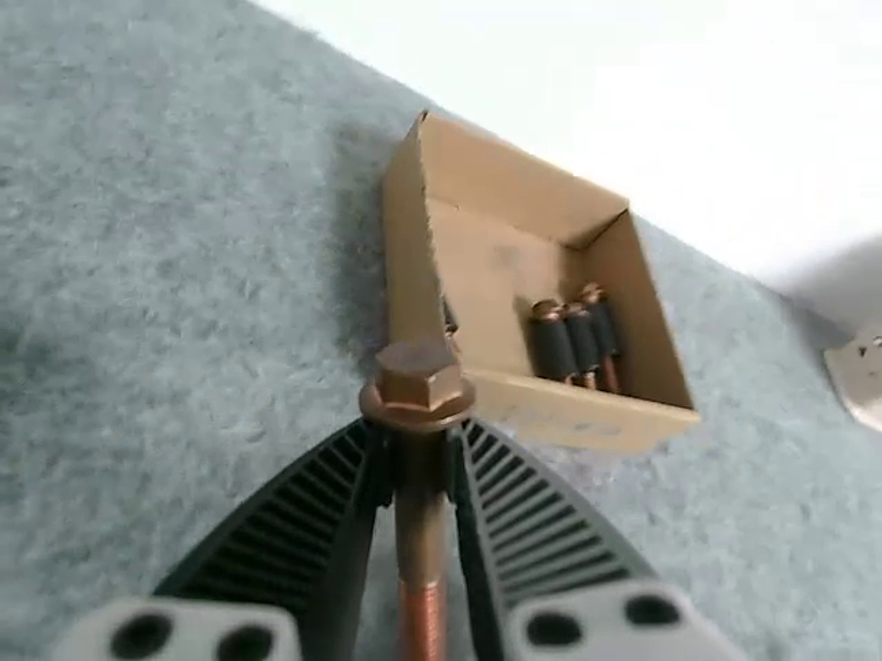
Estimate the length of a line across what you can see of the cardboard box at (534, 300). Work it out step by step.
Actual size: about 17.6 cm
Endpoints: (384, 230), (682, 370)
Size in pixels = sqrt((682 - 384)^2 + (370 - 230)^2) = 329 px
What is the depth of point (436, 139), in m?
0.331
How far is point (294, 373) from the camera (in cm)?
26.2
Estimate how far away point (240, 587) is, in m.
0.081
